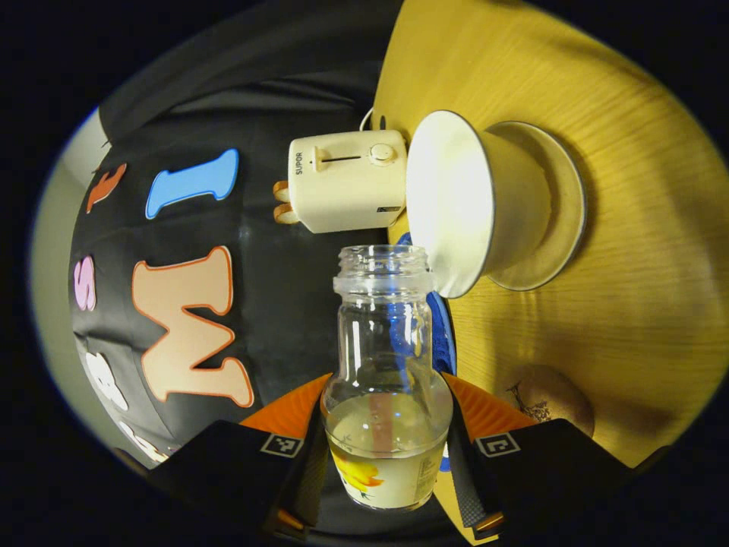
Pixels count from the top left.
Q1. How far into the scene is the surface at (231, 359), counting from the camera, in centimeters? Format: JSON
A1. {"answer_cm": 46.5}

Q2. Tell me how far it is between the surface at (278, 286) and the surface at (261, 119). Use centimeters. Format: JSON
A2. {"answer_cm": 52.0}

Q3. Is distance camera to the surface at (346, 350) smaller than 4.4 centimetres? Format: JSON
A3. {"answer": false}

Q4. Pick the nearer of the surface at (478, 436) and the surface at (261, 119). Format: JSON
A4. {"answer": "surface at (478, 436)"}

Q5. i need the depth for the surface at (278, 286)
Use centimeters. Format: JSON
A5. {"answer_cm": 50.7}

